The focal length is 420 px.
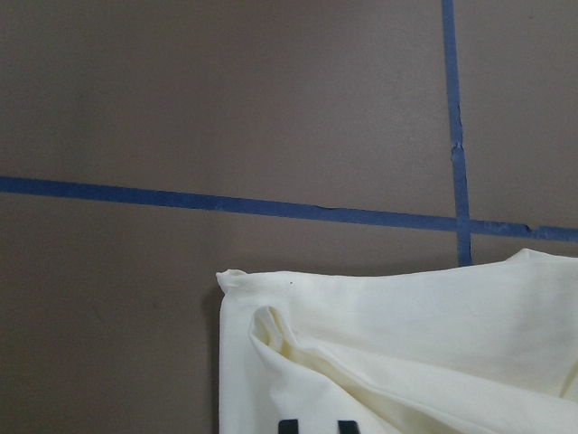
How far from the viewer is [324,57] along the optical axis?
1.018 ft

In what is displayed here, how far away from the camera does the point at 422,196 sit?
0.952 feet

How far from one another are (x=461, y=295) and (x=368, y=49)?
191 millimetres

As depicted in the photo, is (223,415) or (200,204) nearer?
(223,415)

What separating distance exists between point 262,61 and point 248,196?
103 millimetres

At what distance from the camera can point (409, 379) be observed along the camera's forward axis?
0.796 feet

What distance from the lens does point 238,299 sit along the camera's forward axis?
24.7 cm

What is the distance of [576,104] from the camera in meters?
0.330

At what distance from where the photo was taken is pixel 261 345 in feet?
0.779

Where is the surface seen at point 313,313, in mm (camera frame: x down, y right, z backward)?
(55, 14, -249)

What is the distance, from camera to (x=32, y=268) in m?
0.247

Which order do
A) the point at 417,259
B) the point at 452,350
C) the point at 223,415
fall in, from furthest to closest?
the point at 417,259, the point at 452,350, the point at 223,415

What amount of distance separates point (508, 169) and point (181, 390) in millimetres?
267

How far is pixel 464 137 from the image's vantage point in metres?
0.308

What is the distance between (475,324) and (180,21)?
28.7cm

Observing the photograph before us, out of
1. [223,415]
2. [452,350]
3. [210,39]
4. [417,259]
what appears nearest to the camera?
[223,415]

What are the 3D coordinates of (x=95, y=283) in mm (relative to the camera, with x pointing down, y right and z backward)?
(38, -115, -249)

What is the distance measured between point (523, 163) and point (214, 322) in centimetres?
24.7

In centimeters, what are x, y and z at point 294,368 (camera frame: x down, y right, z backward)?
(8.2, 0.3, -23.2)

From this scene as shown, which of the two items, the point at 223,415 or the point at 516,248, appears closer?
the point at 223,415

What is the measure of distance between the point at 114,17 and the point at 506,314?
13.06 inches

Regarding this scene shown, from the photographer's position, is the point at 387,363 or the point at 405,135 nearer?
the point at 387,363

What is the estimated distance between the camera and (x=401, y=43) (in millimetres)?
324
